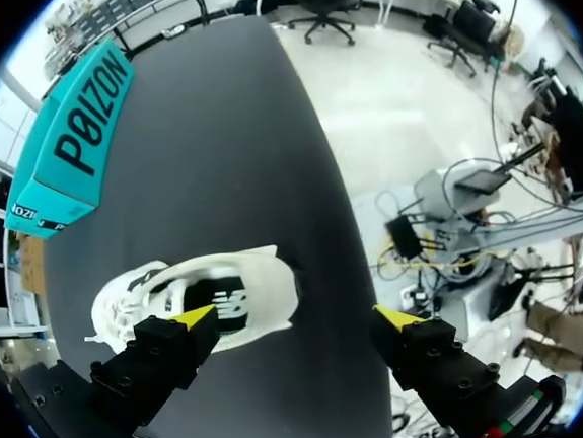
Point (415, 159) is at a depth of 1098 mm.
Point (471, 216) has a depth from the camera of 716 mm.
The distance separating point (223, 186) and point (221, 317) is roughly 159 mm.
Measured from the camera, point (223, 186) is 261 mm away.
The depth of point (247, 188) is 259 mm.
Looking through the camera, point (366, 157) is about 1102 mm away.
